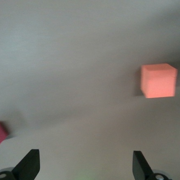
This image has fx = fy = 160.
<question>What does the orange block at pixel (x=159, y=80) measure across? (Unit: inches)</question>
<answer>3.4in.</answer>
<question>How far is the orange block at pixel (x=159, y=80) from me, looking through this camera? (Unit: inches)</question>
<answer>13.4in.</answer>
